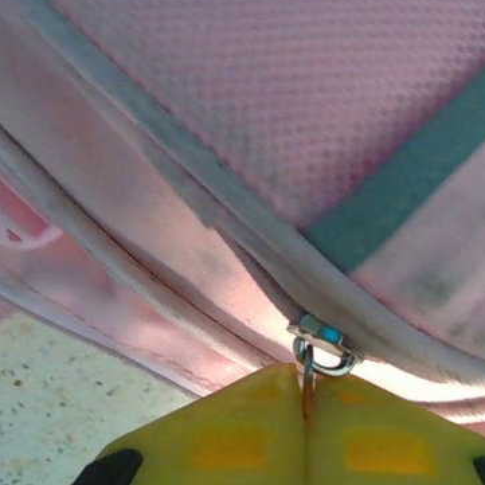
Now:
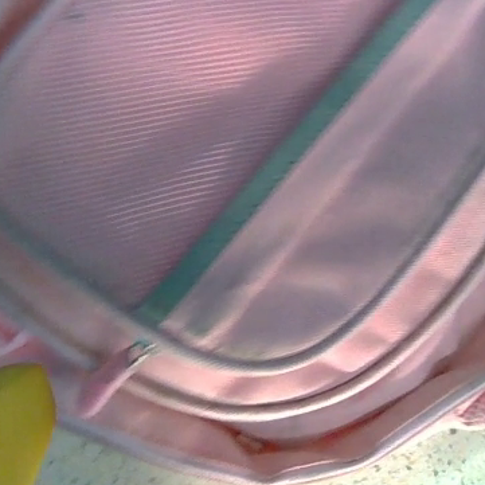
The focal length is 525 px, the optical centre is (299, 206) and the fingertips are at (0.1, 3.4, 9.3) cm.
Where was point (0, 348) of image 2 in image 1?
[26, 241]
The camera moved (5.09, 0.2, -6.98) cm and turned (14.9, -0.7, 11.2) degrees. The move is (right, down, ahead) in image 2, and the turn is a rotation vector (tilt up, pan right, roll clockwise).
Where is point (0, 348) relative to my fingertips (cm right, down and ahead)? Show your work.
Match in image 1: (26, 241)
Lens distortion: small
Without the rotation = (26, 241) rotated by (-14.9, 0.7, -11.2) degrees = (43, 439)
Shift in y = 439 − 348 = 91 px
Pixels from centre = 439 − 206 = 233 px
Depth = (focal length × move down − pixels from centre × move ahead) / shift = (525 × 0.2 − 233 × (-6.98)) / 91 = (105 − (-1626.34)) / 91 = 1731.34 / 91 = 19.0 cm
Right of the camera = (x − centre x) × depth / focal length = (0 − 299) × 19.0 / 525 = -10.8 cm
Down from the camera = (y − centre y) × depth / focal length = (348 − 206) × 19.0 / 525 = 5.1 cm
Offset = (right, down, depth) − fingertips = (-10.8, 5.1, 19.0) − (0.1, 3.4, 9.3) = (-10.9, 1.7, 9.7) cm
Between the fingers? no
